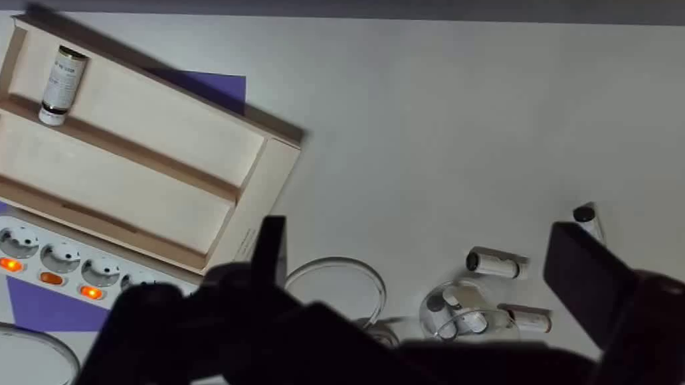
- Hey, which is nearer the camera, the wooden tray located at column 122, row 176 or the spot at column 438, row 302? Answer in a sentence.
- Of the wooden tray located at column 122, row 176 and the spot at column 438, row 302, the lower depth value goes to the wooden tray located at column 122, row 176.
- Hey, which is nearer the camera, the spot at column 502, row 180 or the spot at column 274, row 71? Answer in a sentence.
- Of the spot at column 502, row 180 and the spot at column 274, row 71, the lower depth value goes to the spot at column 274, row 71.
- Hey, which is nearer the camera, the spot at column 628, row 22 or the spot at column 218, row 320? Answer in a sentence.
- Of the spot at column 628, row 22 and the spot at column 218, row 320, the lower depth value goes to the spot at column 218, row 320.
- Hey, which is nearer the camera, the spot at column 238, row 42 or the spot at column 537, row 150? Answer in a sentence.
- Of the spot at column 238, row 42 and the spot at column 537, row 150, the lower depth value goes to the spot at column 238, row 42.
